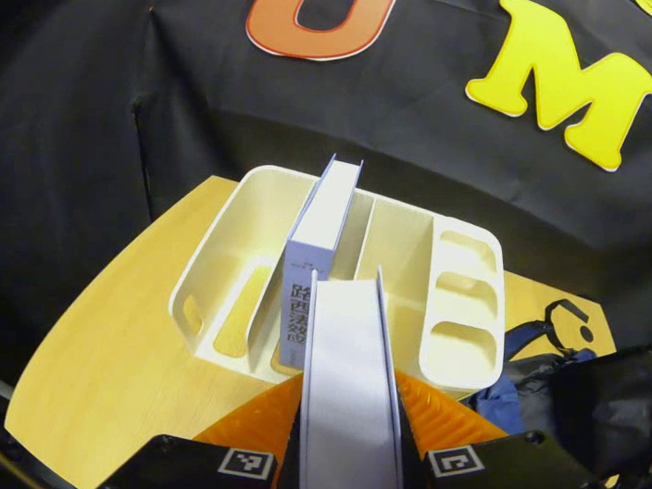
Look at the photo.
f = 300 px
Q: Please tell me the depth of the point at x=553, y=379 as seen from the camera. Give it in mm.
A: 308mm.
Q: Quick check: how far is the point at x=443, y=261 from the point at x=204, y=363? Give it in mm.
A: 320mm.
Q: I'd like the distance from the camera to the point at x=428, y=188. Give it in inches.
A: 20.0in.
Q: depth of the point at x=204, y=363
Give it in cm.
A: 31.4cm.
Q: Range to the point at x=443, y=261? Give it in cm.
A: 30.9cm.
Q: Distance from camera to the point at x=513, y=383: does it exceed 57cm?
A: No.
